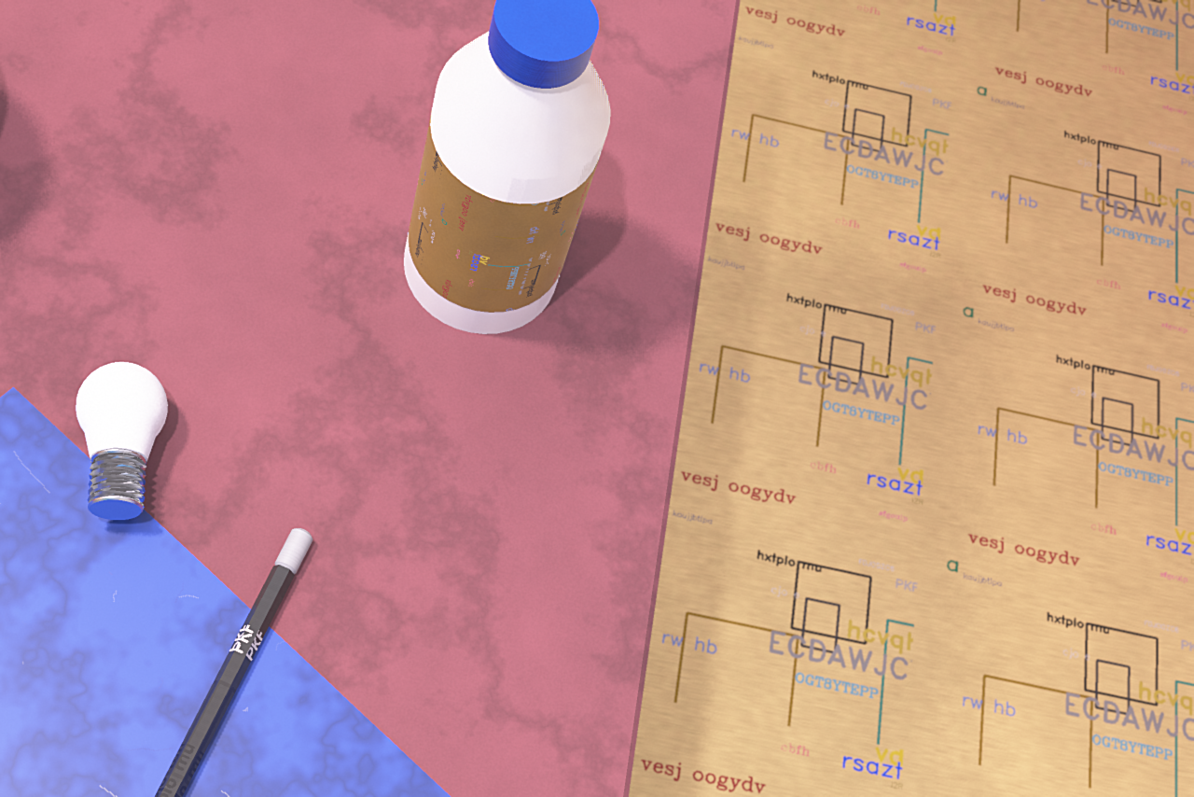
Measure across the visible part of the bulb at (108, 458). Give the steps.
Real span ≈ 4.7 cm
Opposite edges: (94, 515), (132, 364)
Span in the image = √((132 − 94)² + (515 − 364)²) = 156 px
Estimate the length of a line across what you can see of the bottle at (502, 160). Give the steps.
Real span ≈ 5.2 cm
Opposite edges: (425, 145), (592, 178)
Span in the image = √((592 − 425)² + (178 − 145)²) = 170 px
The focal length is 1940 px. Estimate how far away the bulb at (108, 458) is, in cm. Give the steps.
Depth = focal length × real span / span in the image = 1940 × 4.7 / 156 = 58.4 cm
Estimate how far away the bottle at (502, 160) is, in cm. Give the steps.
Depth = focal length × real span / span in the image = 1940 × 5.2 / 170 = 59.3 cm
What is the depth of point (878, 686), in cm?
144.6
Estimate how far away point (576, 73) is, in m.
0.55
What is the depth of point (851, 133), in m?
1.68
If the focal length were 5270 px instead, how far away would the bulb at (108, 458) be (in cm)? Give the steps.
Depth = focal length × real span / span in the image = 5270 × 4.7 / 156 = 158.8 cm
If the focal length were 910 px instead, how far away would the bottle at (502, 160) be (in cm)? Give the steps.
Depth = focal length × real span / span in the image = 910 × 5.2 / 170 = 27.8 cm
